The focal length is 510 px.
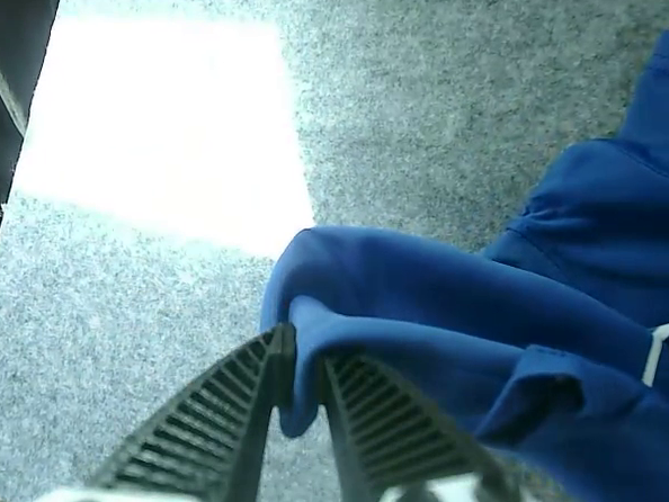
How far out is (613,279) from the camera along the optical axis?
0.681 feet

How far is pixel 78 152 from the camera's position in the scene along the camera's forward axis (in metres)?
0.360

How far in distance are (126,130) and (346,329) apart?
0.917ft

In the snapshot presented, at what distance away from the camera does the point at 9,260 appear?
37.3 centimetres

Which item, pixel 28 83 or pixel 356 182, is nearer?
pixel 356 182

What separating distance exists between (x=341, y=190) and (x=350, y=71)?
0.069m

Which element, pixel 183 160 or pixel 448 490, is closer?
pixel 448 490

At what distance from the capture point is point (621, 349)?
180mm

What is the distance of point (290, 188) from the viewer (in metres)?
0.297

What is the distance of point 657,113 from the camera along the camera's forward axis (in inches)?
8.98

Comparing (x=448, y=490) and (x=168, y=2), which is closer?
(x=448, y=490)

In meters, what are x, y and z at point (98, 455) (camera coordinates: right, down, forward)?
(-0.152, 0.131, 0.325)

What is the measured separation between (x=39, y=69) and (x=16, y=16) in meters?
0.050

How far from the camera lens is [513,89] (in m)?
0.258

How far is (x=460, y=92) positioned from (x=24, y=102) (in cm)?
36.6

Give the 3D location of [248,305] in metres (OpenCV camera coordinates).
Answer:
(-0.051, 0.032, 0.298)

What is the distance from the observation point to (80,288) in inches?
13.59

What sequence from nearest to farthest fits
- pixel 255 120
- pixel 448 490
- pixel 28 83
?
pixel 448 490 < pixel 255 120 < pixel 28 83

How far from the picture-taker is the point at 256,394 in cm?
10.3

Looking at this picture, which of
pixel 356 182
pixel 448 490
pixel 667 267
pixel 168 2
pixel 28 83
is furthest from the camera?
pixel 28 83

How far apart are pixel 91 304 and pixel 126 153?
4.11 inches

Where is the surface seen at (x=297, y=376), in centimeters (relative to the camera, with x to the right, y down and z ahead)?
(-0.9, 3.1, 12.6)

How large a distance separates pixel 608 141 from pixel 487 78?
0.069 m
